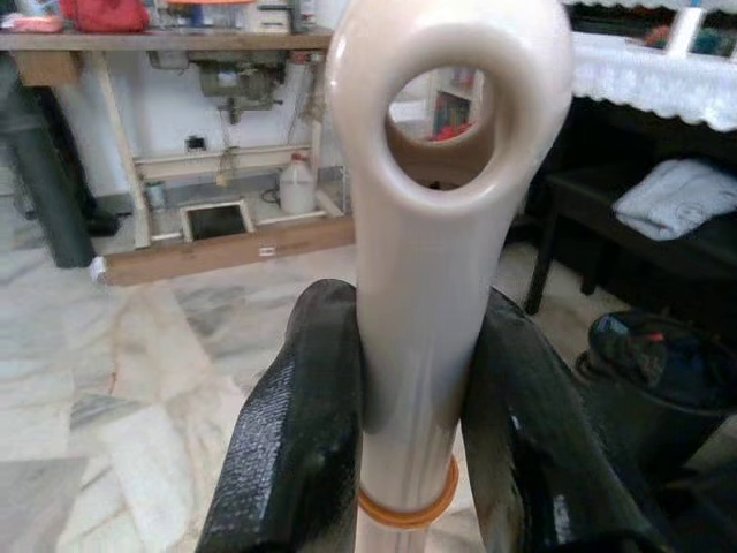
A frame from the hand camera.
| the spot at (291,335) camera distance | 8 cm |
| camera range to the spot at (676,167) | 101 cm |
| farther from lens, the spot at (498,331) or the spot at (694,123) | The spot at (694,123) |
| the spot at (62,446) depth (from camera) | 98 cm |
